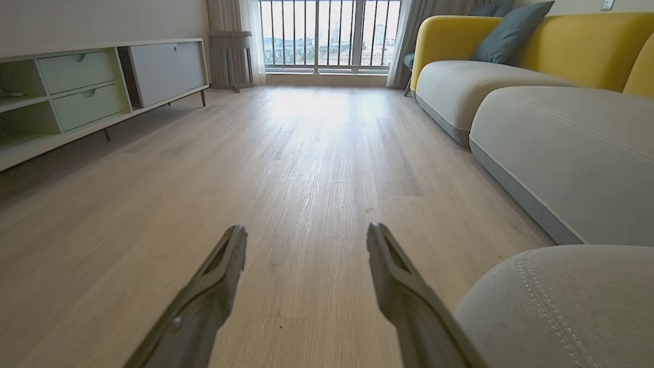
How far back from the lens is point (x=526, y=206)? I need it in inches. It's about 38.7 in away.
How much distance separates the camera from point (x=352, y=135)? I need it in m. The depth is 1.741 m.
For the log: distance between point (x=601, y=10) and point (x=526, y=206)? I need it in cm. 166.1 cm
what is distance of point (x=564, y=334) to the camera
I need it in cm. It's about 24.5 cm away.
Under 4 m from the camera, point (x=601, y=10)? yes
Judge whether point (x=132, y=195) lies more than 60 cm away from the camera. yes
